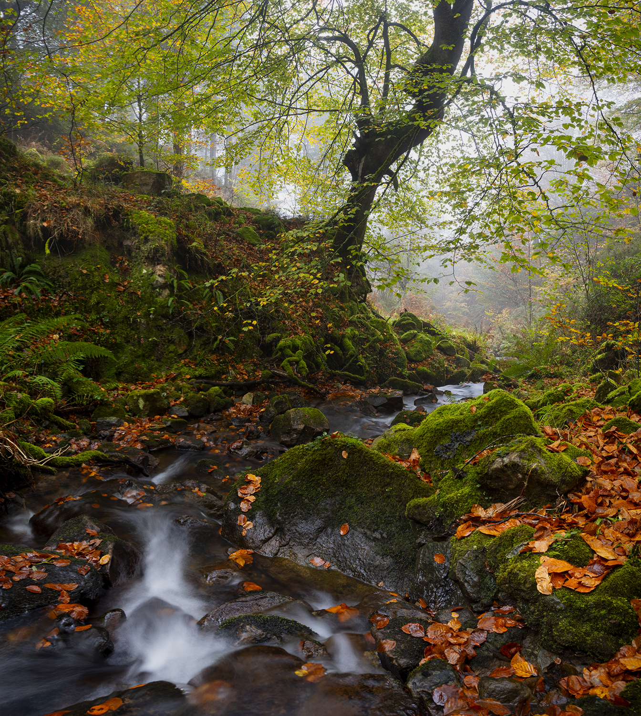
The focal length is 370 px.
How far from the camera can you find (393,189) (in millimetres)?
10039

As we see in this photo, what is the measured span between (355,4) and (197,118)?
679 centimetres

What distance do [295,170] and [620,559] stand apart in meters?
12.3

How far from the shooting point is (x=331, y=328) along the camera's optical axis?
11883mm

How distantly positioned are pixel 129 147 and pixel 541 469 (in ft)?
82.0

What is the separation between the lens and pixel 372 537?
3.80m

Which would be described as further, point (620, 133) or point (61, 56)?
point (61, 56)

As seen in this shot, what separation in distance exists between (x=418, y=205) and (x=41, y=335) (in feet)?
33.3

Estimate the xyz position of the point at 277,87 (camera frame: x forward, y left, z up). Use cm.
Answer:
(843, 98, 612)

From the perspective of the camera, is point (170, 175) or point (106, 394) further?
point (170, 175)

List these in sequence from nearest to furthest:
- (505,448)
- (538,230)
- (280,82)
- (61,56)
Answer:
1. (505,448)
2. (538,230)
3. (280,82)
4. (61,56)

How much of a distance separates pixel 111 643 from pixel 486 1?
1235 cm

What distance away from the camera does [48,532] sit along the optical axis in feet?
13.5

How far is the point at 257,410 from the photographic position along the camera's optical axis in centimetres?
848

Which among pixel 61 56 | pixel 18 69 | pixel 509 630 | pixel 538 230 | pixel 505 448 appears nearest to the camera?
pixel 509 630

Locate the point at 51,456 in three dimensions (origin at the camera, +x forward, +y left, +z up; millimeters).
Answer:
(4910, 3541, -1298)

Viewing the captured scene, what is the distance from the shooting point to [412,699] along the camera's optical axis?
226 cm

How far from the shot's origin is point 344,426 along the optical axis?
8.58m

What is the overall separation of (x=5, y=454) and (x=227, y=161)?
7503mm

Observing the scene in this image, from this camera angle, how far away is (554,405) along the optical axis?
206 inches

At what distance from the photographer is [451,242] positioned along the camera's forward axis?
208 inches

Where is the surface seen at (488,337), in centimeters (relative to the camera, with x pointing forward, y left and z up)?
(2123, -958, 118)

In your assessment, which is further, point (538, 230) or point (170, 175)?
point (170, 175)
